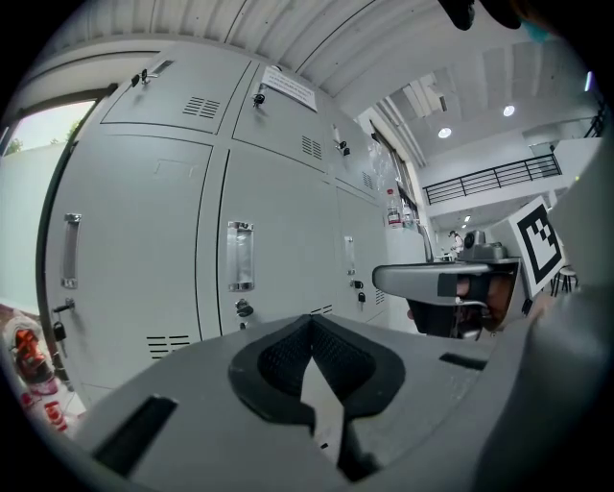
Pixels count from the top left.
From the viewpoint of this photo, the spot at pixel (333, 181) is 39.9 cm away.
From the lens, the spot at pixel (409, 159) is about 481.9 cm away.
The z-distance from the camera to the spot at pixel (422, 278) is 9.7 cm.
Depth-wise, of the spot at pixel (415, 174) and the spot at pixel (331, 257), the nearer is the spot at pixel (331, 257).
Measured from the camera, the closer of the spot at pixel (357, 330) and the spot at pixel (430, 306) is the spot at pixel (357, 330).
From the spot at pixel (415, 174) to the spot at pixel (422, 278) it is 709.9 cm.
